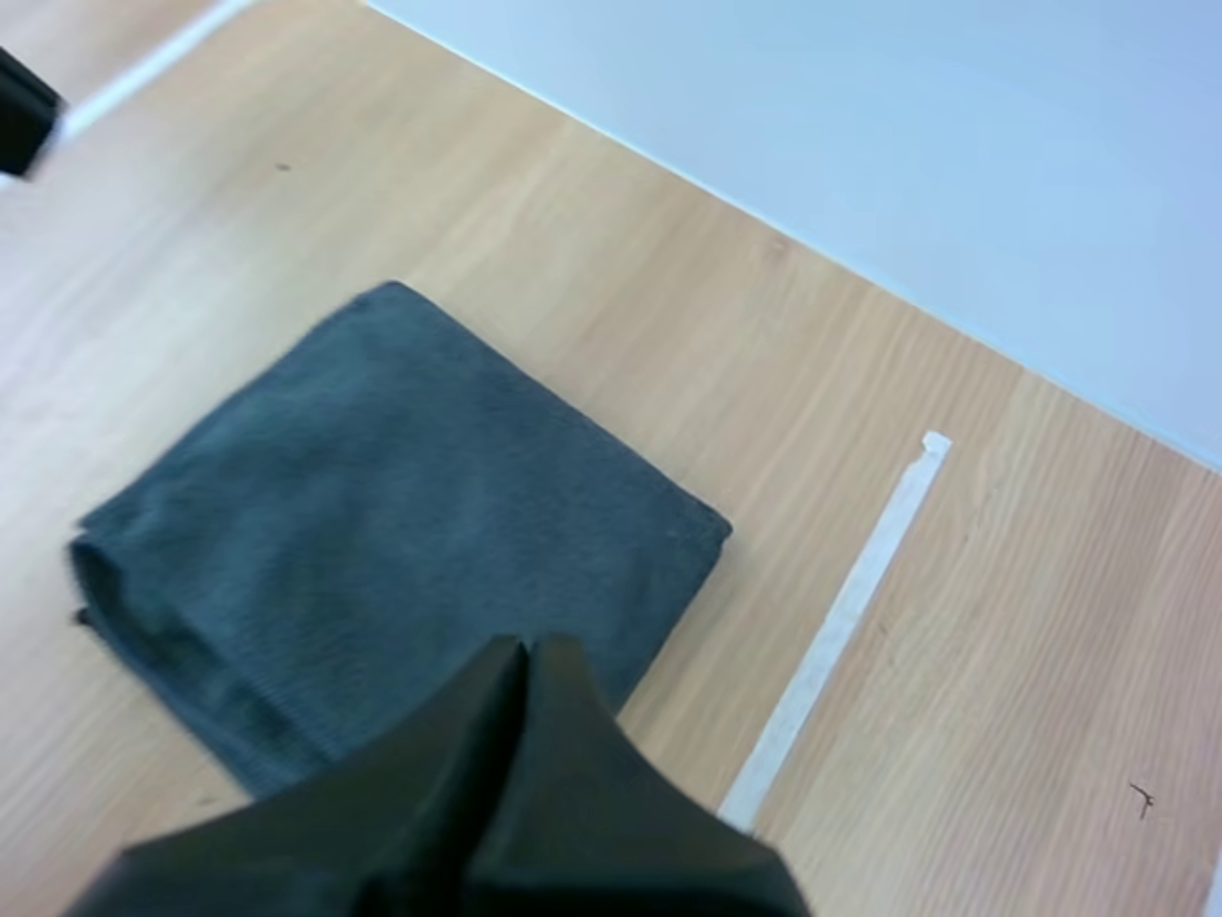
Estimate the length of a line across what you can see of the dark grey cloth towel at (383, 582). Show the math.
Physical size ≈ 17.8 cm
Edges: (211, 748), (568, 405)
Size in pixels = √((568 - 211)² + (748 - 405)²) = 495 px
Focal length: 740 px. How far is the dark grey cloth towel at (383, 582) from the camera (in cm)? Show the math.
Depth = focal length × physical size / size in pixels = 740 × 17.8 / 495 = 26.6 cm
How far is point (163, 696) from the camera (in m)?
0.253
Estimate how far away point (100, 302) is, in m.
0.337
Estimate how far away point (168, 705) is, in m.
0.254
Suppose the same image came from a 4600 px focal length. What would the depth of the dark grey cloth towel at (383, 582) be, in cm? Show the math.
Depth = focal length × physical size / size in pixels = 4600 × 17.8 / 495 = 165.4 cm
